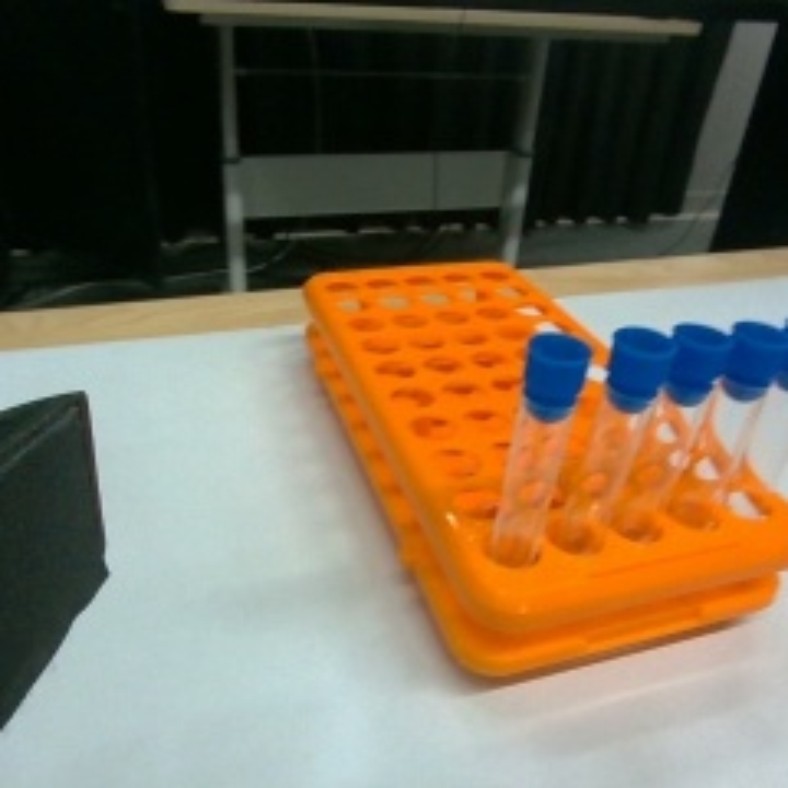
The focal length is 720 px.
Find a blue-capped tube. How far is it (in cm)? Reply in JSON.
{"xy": [556, 352], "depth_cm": 17.8}
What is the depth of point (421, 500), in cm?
24.1
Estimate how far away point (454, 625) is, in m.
0.23
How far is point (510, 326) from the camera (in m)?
0.35
